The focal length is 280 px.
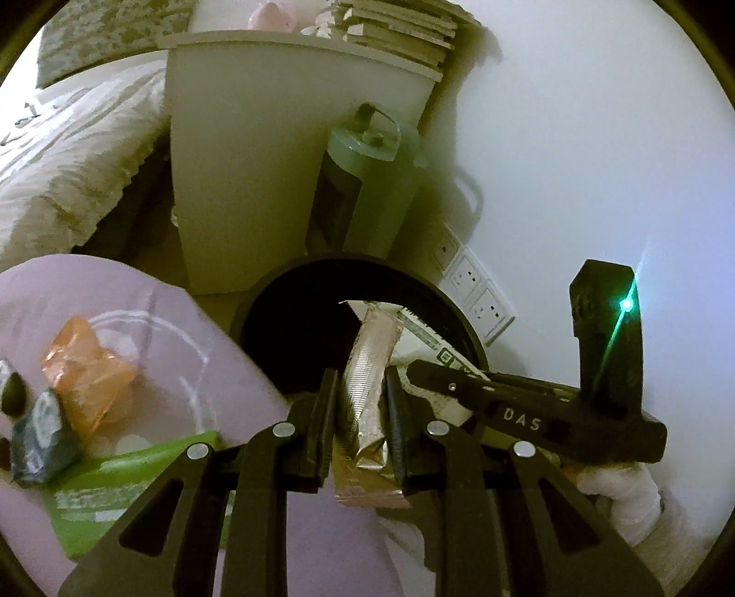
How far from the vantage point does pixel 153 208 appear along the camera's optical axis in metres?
0.957

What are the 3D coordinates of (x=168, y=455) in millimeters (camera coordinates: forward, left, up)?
(104, 99, -76)

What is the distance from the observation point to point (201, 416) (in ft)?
0.439

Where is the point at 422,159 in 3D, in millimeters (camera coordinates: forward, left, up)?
(442, -107, 259)

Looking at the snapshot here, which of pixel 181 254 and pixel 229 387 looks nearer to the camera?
pixel 229 387

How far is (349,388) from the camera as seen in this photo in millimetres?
109

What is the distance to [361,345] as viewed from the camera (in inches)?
5.00

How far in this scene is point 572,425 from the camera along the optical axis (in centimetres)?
9.4

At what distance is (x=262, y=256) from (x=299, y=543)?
750 mm

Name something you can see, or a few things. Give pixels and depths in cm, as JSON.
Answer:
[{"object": "black bin", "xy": [322, 276], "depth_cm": 34.9}]

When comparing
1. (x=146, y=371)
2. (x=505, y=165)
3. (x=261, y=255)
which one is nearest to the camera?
(x=146, y=371)

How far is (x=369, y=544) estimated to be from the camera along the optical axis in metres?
0.116

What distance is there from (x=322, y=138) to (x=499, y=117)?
372 millimetres

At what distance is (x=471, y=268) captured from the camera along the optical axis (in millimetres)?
527

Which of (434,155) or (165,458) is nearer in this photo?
(165,458)

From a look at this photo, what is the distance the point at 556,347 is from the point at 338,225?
0.449 metres

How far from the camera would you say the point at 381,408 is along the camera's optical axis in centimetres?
10.0

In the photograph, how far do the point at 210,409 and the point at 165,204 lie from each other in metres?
1.288
